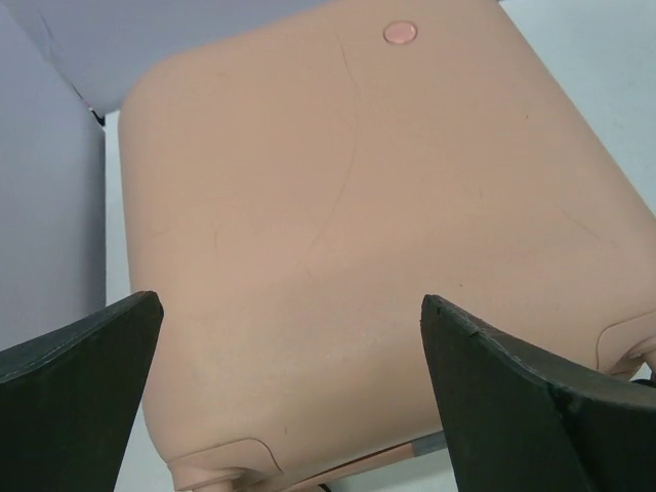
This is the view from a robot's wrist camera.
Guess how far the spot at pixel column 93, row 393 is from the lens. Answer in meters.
0.099 m
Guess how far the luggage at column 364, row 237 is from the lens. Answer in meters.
0.292 m
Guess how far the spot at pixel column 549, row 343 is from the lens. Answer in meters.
0.257 m
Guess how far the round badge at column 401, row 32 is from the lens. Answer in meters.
0.365 m
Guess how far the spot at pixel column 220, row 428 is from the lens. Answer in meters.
0.258 m
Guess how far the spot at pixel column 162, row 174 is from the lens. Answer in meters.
0.338 m
